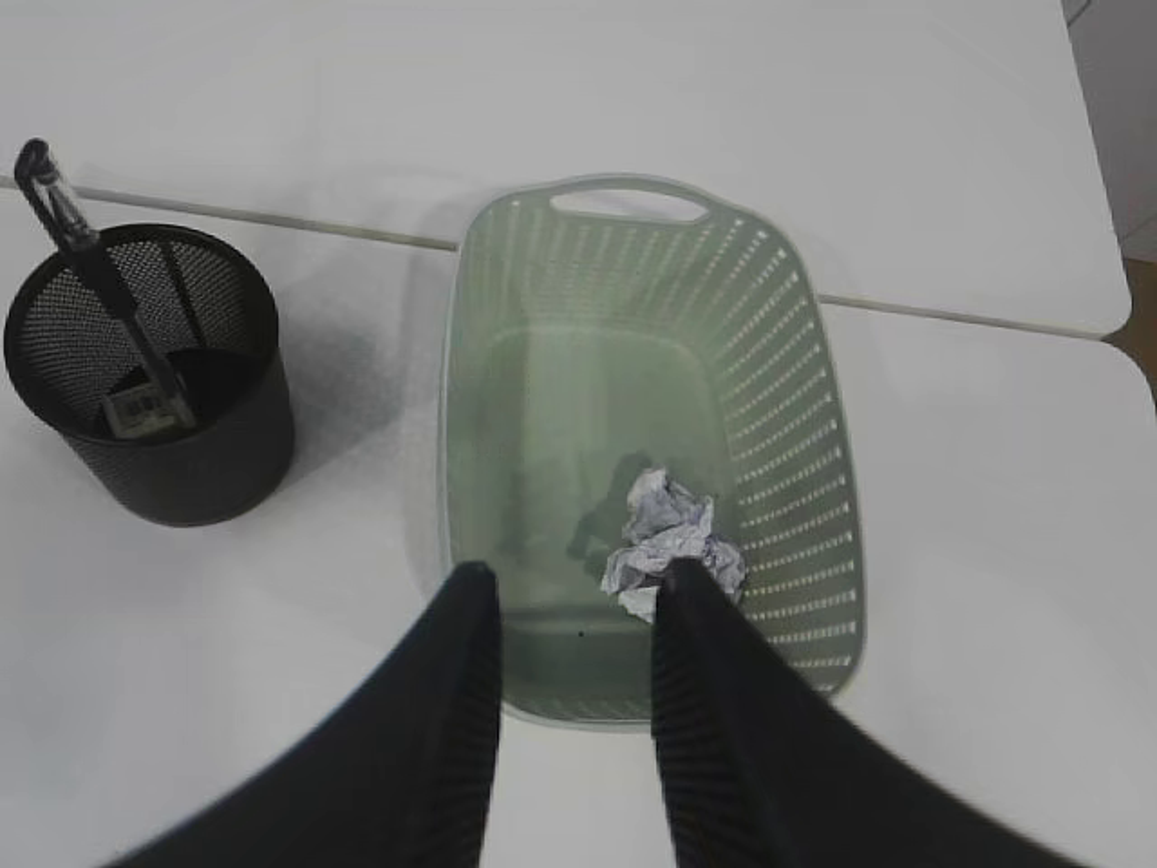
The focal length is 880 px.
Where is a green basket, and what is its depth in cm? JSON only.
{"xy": [796, 454], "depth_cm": 38.0}
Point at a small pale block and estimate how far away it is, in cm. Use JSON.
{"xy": [140, 413], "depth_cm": 36.9}
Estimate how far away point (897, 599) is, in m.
0.43
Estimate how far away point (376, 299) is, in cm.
42.9
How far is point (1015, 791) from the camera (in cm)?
40.2
